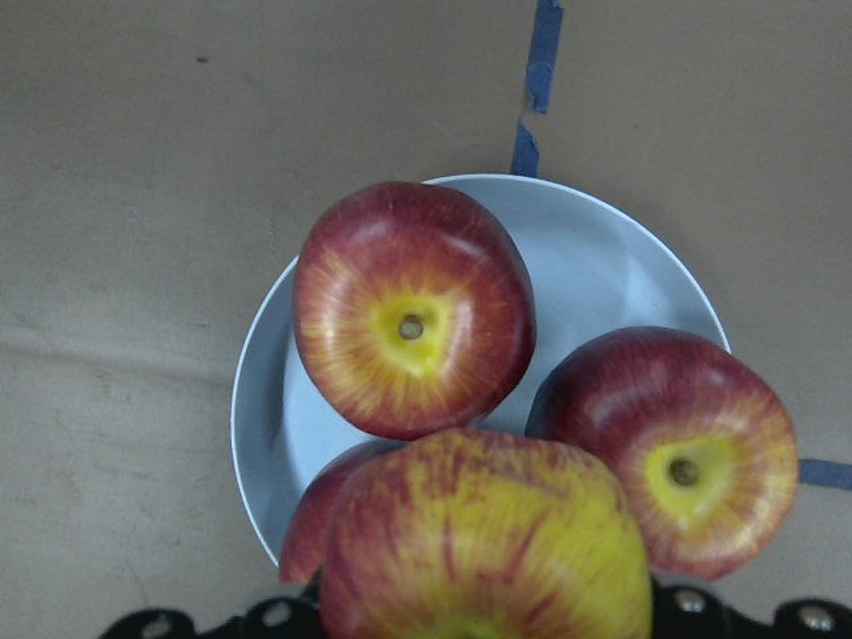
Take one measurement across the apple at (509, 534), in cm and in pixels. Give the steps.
True size ≈ 5.9 cm
Edge pixels: (328, 534), (639, 534)
Size in pixels = 639 - 328 = 311 px
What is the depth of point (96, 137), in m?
0.236
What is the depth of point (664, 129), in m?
0.227
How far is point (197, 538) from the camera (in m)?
0.250
